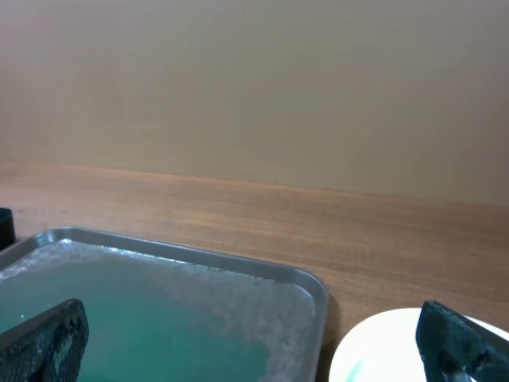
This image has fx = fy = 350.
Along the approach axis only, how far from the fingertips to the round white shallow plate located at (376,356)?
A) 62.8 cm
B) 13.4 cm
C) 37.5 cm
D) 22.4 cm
B) 13.4 cm
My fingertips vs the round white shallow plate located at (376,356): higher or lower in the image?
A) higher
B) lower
A) higher
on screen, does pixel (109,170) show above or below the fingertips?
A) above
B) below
A) above
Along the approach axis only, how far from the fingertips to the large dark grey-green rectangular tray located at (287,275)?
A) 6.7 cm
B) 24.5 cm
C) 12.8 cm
B) 24.5 cm
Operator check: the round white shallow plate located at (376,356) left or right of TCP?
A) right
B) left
A) right
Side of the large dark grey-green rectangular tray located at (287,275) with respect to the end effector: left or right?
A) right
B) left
A) right
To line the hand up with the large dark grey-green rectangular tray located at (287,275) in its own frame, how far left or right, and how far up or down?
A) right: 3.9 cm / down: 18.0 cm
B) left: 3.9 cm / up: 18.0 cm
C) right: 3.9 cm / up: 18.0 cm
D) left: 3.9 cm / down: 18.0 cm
A) right: 3.9 cm / down: 18.0 cm
